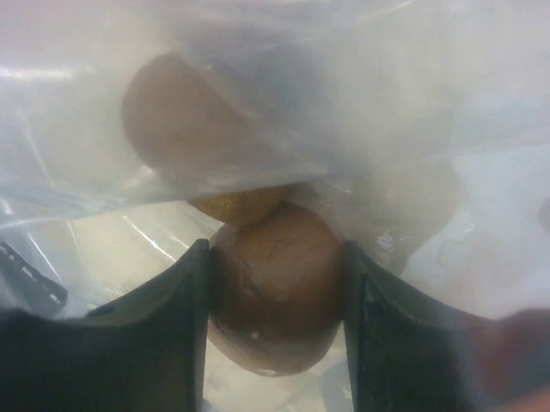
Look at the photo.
The actual distance between the surface at x=62, y=55 and the surface at x=314, y=336 is close to 20 cm.
The actual distance between the surface at x=265, y=61 and the surface at x=342, y=271 is close to 8 cm.
The actual distance between the surface at x=27, y=93 and the surface at x=309, y=142 is close to 20 cm.
Taking the surface at x=309, y=142 as the reference, the surface at x=62, y=55 is farther away by 6 cm.
Of the pair the surface at x=314, y=336 and the surface at x=477, y=399, the one farther out is the surface at x=314, y=336.
The image puts the surface at x=27, y=93 at a depth of 21 cm.
